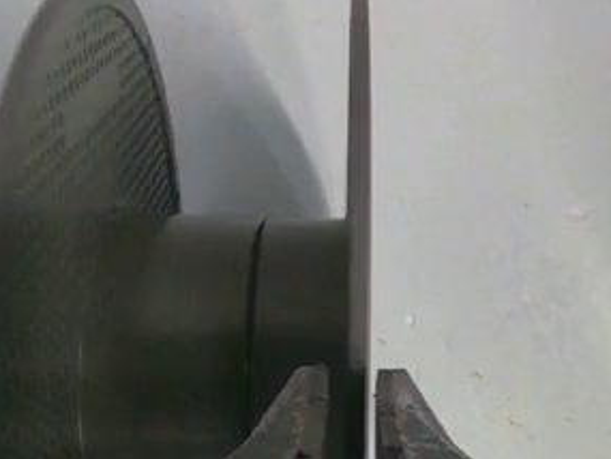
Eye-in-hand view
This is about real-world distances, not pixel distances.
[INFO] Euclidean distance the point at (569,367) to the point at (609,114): 10 cm
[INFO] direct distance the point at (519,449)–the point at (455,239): 8 cm
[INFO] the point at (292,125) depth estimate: 36 cm
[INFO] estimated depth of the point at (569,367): 35 cm
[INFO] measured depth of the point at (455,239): 35 cm
